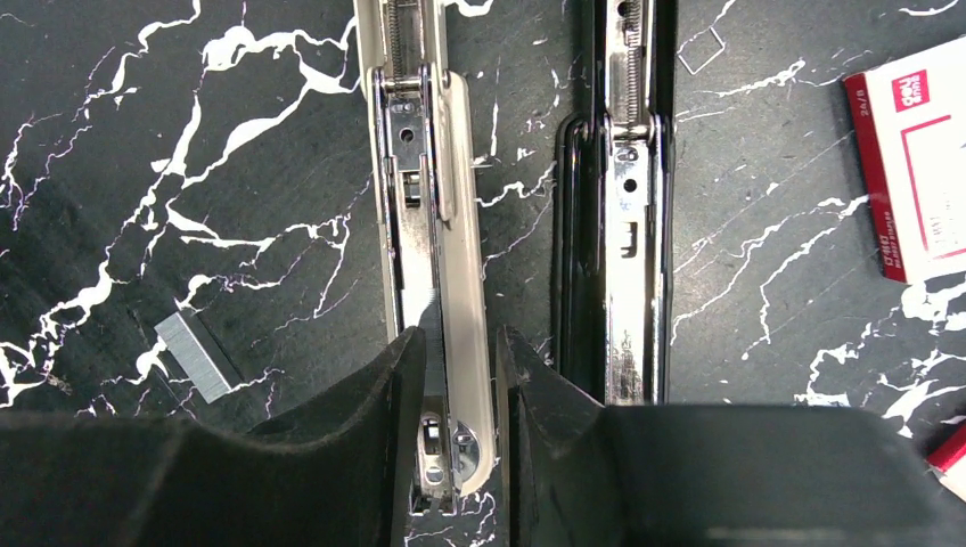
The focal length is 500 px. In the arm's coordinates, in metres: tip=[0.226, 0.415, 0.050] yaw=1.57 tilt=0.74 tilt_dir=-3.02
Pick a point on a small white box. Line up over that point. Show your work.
Small white box: pixel (907, 96)
Going straight down, the gripper lands at: (464, 325)
Error right in the image: about 0.133 m
Error up in the image: about 0.070 m
Image right, in the arm's axes = (cos(yaw), sin(yaw)) = (cos(1.57), sin(1.57)) = (0.001, 1.000)
Image up, in the arm's axes = (-sin(yaw), cos(yaw)) = (-1.000, 0.001)
Move = error right * image right + error up * image up = 0.133 * (0.001, 1.000) + 0.070 * (-1.000, 0.001) = (-0.070, 0.133) m
Target = tip + move = (0.226, 0.415) + (-0.070, 0.133) = (0.156, 0.548) m
Length of the move = sqrt((-0.070)^2 + 0.133^2) = 0.150 m
Lined up to begin with (within 0.02 m)? 0.150 >= 0.02, so no
